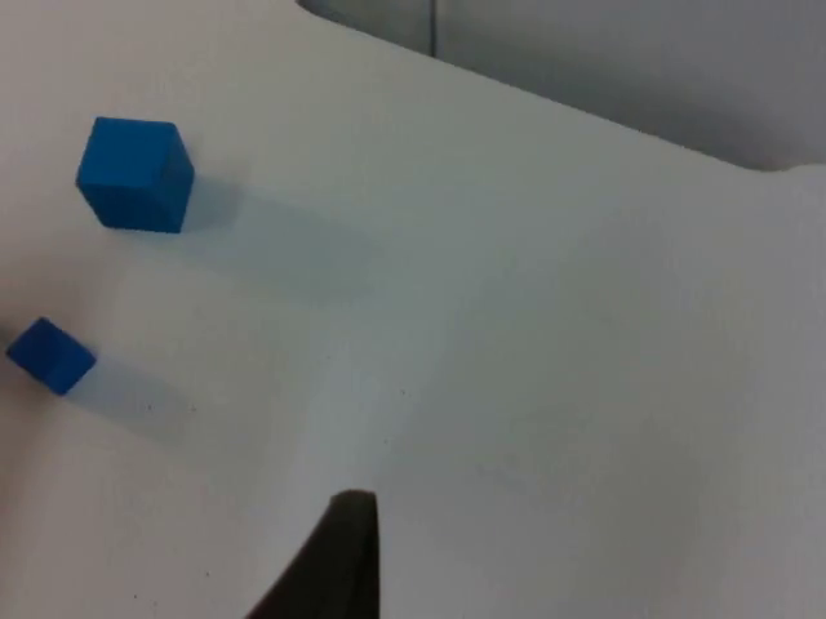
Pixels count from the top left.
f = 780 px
gripper opening for the blue block at pixel 136,174 (meters): 0.072
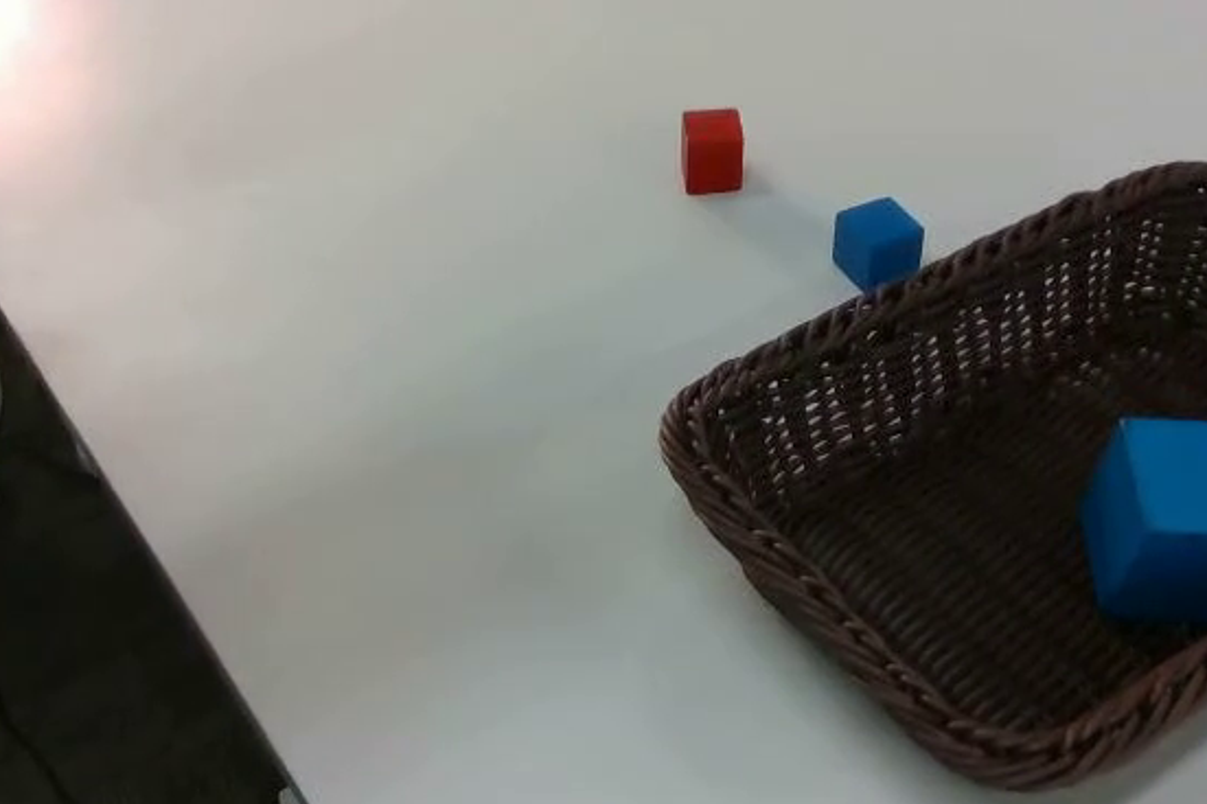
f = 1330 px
gripper opening for the red block at pixel 713,132 (meters): 0.029
